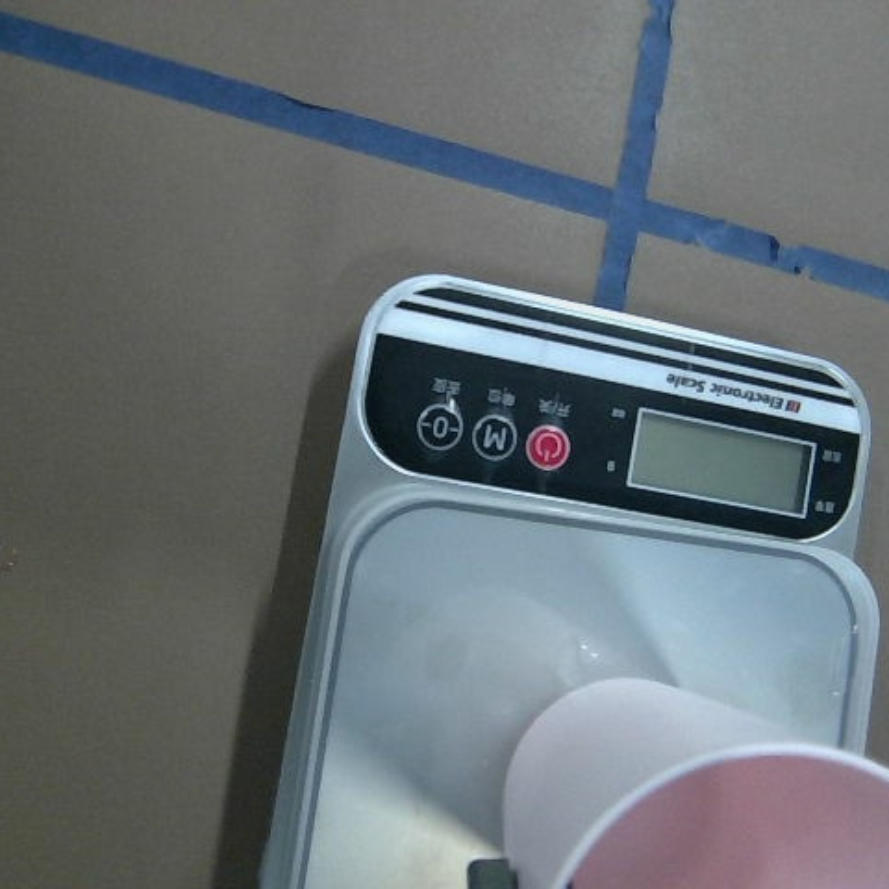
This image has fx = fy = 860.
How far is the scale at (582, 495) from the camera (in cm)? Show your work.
Actual size ≈ 15.0 cm
Edges: (317, 575), (871, 677)
Size in the image = √((871 − 317)² + (677 − 575)²) = 563 px
Depth = focal length × actual size ÷ size in the image = 860 × 15.0 ÷ 563 = 22.9 cm
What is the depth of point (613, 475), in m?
0.23
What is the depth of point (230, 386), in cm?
22.8
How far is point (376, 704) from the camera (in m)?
0.20
